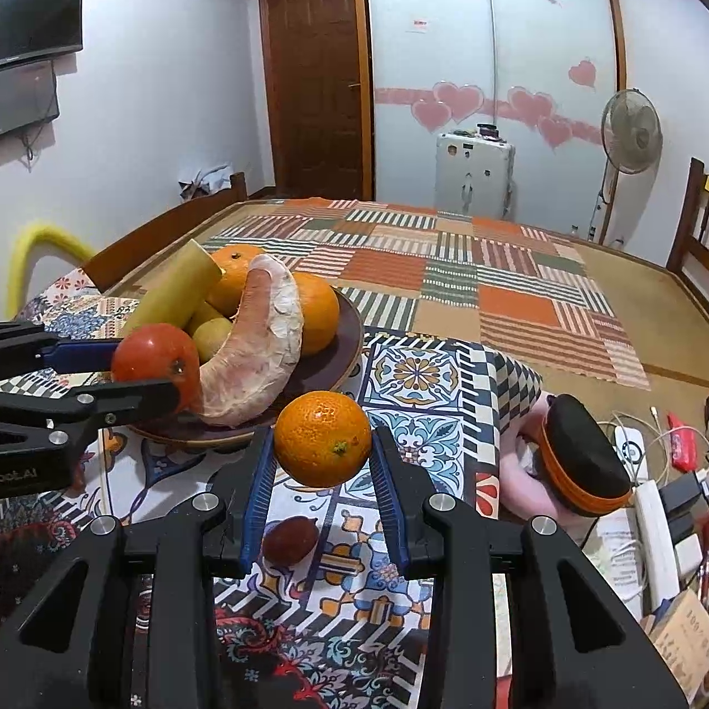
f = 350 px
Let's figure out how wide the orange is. 3.3 cm
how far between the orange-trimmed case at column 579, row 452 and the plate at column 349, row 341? 25.3 cm
